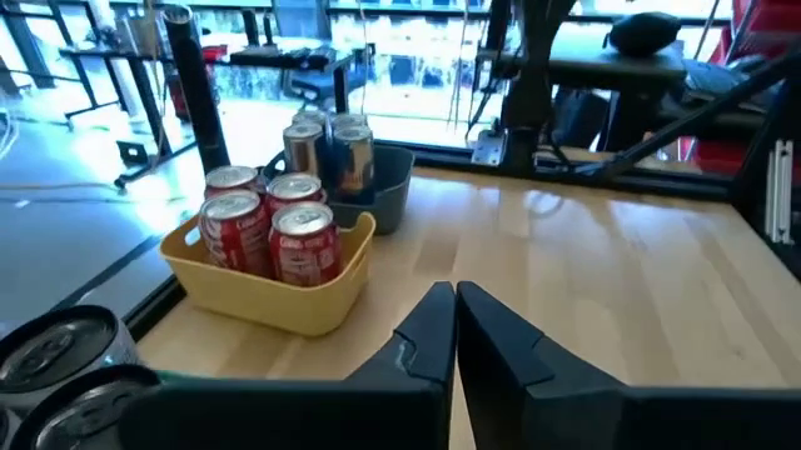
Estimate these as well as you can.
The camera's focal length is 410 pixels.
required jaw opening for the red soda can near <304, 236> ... 2.4 in
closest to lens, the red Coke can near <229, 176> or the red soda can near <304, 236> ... the red soda can
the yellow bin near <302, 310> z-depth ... 15.2 in
